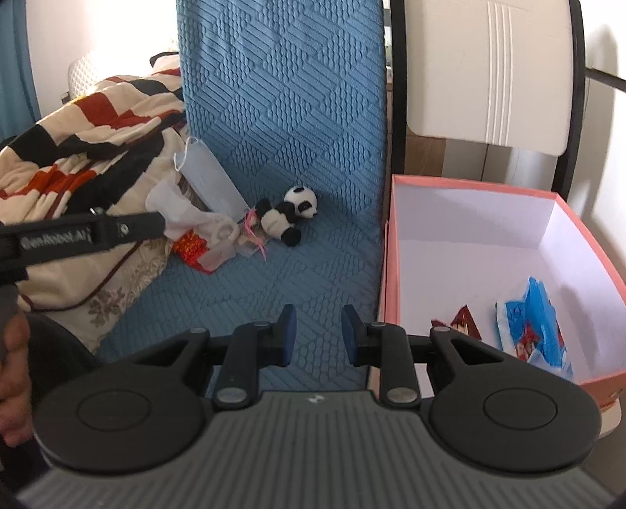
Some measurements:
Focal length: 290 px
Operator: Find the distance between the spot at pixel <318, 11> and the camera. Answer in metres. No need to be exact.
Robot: Estimated at 0.33 m.
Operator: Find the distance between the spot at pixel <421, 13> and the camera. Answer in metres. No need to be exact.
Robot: Estimated at 0.30 m.
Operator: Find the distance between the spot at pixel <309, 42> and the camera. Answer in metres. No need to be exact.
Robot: Estimated at 0.36 m.
